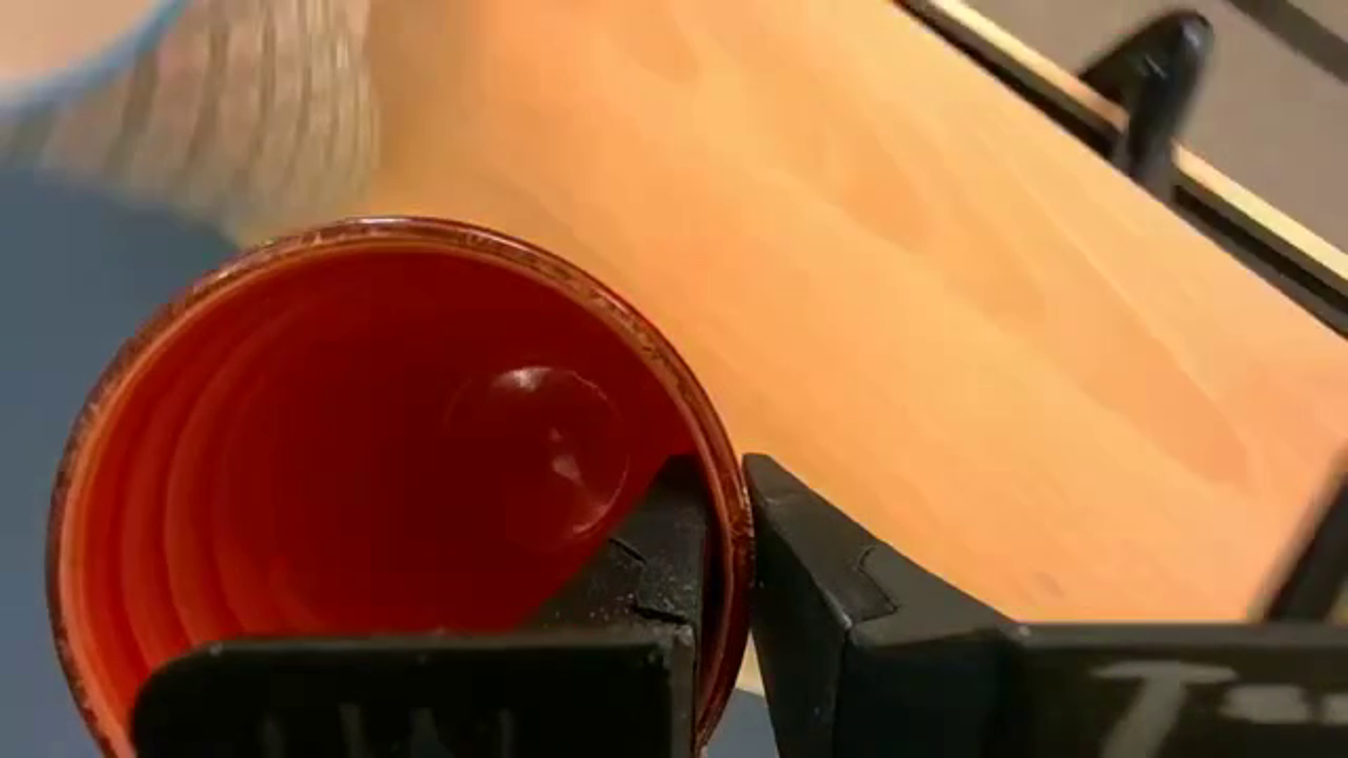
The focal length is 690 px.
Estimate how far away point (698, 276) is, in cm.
23.3
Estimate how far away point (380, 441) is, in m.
0.13
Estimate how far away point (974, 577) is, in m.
0.23
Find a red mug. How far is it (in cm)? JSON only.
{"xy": [382, 428], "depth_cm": 13.2}
